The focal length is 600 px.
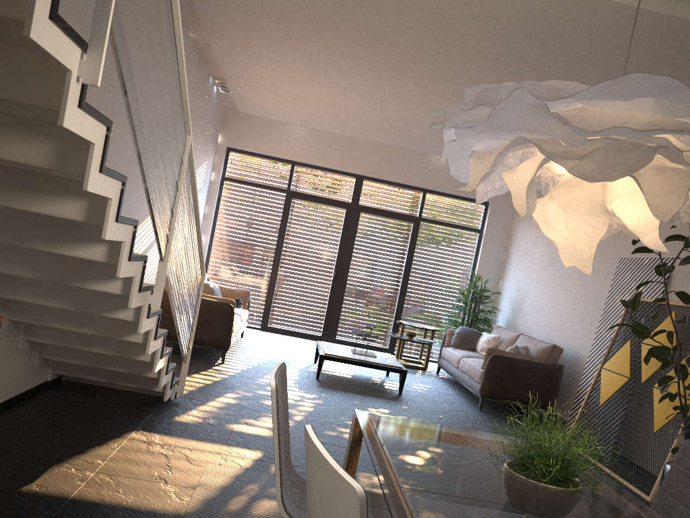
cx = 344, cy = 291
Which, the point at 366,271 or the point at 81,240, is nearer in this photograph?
the point at 81,240

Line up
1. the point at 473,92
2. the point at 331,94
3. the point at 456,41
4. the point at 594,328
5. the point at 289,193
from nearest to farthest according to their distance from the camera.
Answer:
the point at 473,92 < the point at 456,41 < the point at 594,328 < the point at 331,94 < the point at 289,193

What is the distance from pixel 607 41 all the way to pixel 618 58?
33 cm

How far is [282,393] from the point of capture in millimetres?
2252

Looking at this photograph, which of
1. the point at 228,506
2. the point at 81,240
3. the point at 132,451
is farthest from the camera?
the point at 132,451

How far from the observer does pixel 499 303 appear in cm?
1012

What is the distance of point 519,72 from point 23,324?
15.3ft

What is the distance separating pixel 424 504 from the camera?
1692 millimetres

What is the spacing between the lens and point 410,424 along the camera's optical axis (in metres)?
2.60

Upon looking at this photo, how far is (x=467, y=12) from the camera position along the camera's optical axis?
456 cm

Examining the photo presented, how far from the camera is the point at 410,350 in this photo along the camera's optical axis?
10418mm

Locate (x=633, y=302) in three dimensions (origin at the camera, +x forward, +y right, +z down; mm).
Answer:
(4980, 2404, 89)

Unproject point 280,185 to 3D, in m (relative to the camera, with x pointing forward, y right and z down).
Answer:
(10.10, -1.09, -1.79)

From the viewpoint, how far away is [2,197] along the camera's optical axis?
8.09ft

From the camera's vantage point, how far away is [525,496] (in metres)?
1.76

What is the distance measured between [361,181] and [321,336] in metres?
2.73

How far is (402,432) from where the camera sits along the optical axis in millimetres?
2436

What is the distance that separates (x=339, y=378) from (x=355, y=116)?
3682 mm

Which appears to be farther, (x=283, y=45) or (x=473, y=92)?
(x=283, y=45)

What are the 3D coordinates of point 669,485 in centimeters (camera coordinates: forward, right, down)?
(240, 130, 78)

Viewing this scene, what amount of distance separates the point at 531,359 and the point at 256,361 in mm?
3298

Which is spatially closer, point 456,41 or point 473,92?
point 473,92

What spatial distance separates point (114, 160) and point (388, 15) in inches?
102
